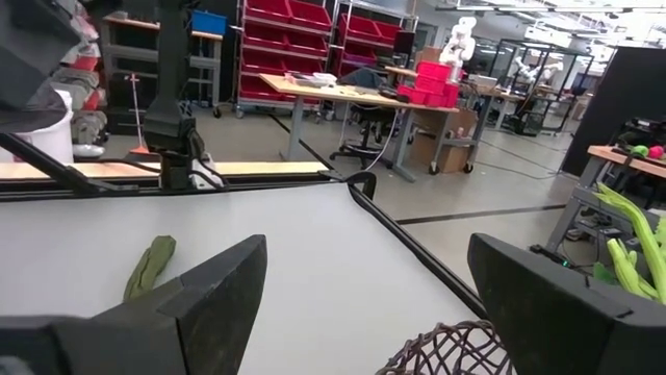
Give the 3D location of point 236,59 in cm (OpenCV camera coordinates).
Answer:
(-108.3, -143.8, 372.7)

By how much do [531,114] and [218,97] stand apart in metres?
4.373

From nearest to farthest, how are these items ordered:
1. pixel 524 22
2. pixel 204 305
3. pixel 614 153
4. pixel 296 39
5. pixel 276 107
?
1. pixel 204 305
2. pixel 614 153
3. pixel 296 39
4. pixel 276 107
5. pixel 524 22

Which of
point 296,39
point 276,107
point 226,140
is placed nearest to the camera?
point 226,140

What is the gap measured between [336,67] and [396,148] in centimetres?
166.2

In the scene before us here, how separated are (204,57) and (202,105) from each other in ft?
1.747

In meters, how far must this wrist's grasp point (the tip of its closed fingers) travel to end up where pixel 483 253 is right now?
0.035

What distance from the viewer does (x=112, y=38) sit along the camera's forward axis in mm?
2979

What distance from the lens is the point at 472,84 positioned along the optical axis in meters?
3.245

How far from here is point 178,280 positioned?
72mm

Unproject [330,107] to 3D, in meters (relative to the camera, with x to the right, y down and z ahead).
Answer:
(-0.049, -1.093, 4.522)

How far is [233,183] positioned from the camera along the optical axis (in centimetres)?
69.2

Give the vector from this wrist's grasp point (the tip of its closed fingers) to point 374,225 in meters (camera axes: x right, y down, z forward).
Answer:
(0.067, 0.052, 0.545)

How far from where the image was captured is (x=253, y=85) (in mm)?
3836

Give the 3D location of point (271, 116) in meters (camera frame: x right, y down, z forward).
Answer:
(-0.788, -0.913, 4.205)

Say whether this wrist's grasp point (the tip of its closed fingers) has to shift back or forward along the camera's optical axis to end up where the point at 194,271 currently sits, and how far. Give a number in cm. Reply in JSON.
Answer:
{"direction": "back", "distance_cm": 3.2}

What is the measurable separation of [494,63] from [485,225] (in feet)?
10.706

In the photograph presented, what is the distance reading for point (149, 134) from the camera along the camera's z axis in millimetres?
572

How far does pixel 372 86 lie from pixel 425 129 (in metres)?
0.714

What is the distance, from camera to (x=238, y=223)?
22.70 inches

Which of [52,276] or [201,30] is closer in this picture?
[52,276]

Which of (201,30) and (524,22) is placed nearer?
(201,30)

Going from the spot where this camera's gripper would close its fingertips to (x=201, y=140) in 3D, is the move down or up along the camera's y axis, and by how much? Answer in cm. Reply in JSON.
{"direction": "up", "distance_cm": 11.0}

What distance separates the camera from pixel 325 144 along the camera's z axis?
3644mm

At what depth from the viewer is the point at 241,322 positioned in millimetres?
85

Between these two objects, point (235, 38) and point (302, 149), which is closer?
point (302, 149)

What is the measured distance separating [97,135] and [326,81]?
173.7cm
